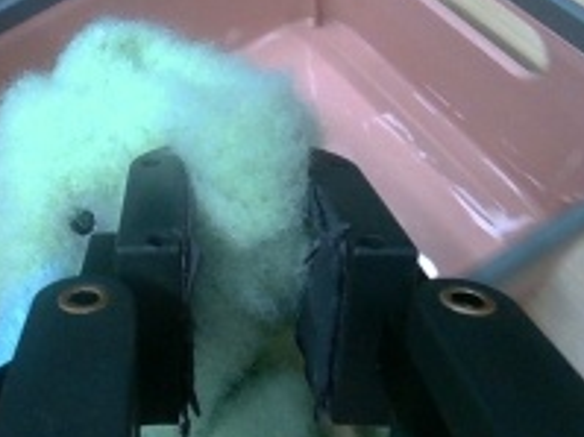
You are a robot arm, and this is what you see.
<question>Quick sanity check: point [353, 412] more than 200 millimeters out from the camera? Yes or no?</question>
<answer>no</answer>
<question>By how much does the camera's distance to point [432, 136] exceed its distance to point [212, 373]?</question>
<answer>roughly 205 millimeters</answer>
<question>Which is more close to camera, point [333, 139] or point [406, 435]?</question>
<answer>point [406, 435]</answer>
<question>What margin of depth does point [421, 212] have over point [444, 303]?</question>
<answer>roughly 205 millimeters</answer>
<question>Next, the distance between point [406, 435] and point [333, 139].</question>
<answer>roughly 233 millimeters</answer>
